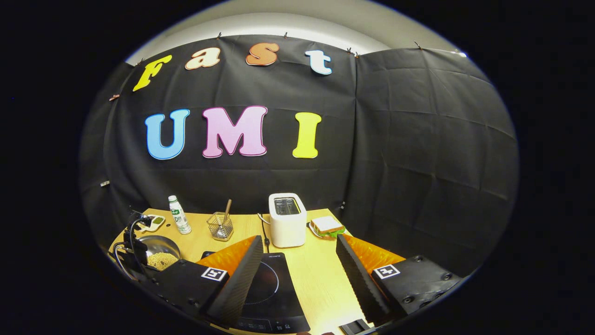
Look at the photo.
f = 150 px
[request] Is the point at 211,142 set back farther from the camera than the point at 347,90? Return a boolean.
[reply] false
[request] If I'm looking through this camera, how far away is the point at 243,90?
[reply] 67.8 cm
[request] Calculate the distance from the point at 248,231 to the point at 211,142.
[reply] 56.7 cm
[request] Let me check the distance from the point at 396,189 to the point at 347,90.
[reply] 80.3 cm
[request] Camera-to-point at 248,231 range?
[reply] 58.3 cm
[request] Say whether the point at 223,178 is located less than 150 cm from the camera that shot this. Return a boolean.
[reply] true
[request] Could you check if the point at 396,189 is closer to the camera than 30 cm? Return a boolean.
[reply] false
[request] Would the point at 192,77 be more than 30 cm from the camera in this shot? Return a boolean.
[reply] true
